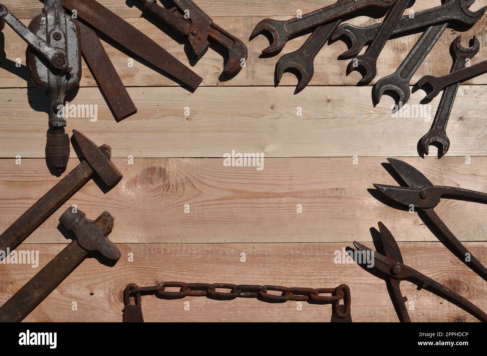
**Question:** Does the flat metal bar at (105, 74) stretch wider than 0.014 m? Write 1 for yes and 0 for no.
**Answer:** 1

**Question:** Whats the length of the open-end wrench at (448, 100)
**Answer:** The object referred to as the open-end wrench at (448, 100) is roughly 0.185 m long.

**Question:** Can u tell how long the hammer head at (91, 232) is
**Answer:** Tip to tip, the hammer head at (91, 232) measures about 0.101 m.

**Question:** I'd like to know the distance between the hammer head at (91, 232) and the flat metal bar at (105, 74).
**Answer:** The estimated distance from the flat metal bar at (105, 74) to the hammer head at (91, 232) is 0.229 m.

